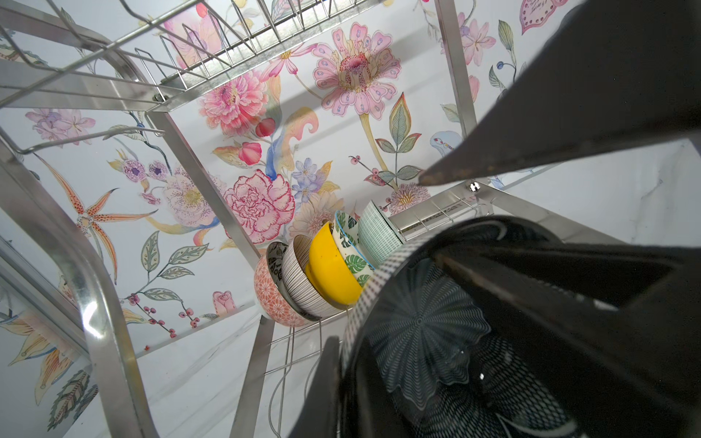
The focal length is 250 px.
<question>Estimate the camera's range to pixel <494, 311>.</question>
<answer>Estimated at 6.1 centimetres.</answer>
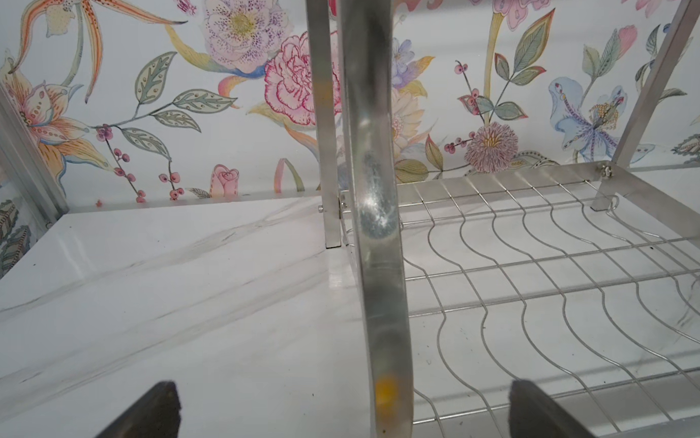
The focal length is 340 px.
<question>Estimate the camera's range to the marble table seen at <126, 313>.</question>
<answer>Estimated at 36.5 centimetres.</answer>
